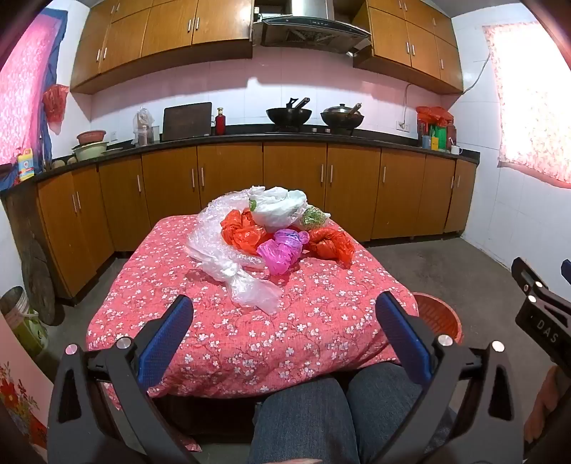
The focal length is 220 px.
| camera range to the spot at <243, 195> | 533mm. |
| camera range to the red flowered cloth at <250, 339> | 255mm. |
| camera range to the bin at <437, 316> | 594mm. |
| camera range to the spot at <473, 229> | 1507mm. |
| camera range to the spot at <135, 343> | 66mm. |
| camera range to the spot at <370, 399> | 224mm. |
